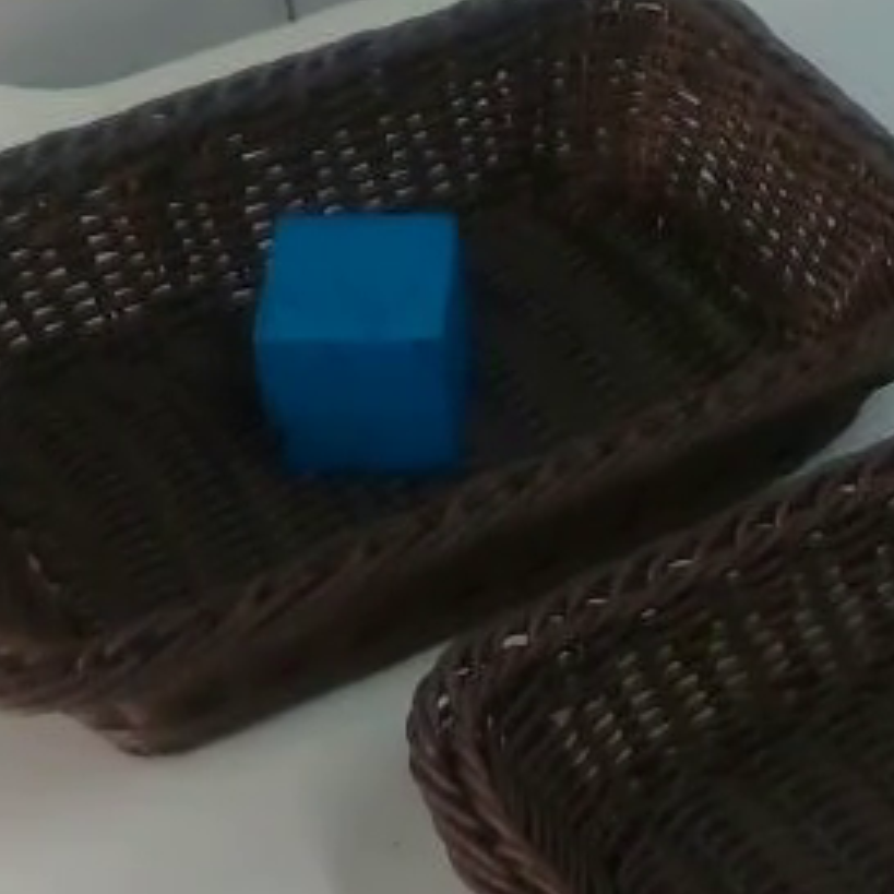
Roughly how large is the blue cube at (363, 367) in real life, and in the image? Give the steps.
Real span ≈ 6.9 cm
Endpoints: (363, 217), (363, 473)
Span in the image = 473 - 217 = 256 px
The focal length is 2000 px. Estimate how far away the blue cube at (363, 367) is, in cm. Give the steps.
Depth = focal length · real span / span in the image = 2000 · 6.9 / 256 = 53.9 cm
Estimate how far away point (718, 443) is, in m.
0.50
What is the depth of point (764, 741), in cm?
49.3
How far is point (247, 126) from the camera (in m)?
0.58
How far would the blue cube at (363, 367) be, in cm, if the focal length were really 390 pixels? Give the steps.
Depth = focal length · real span / span in the image = 390 · 6.9 / 256 = 10.5 cm
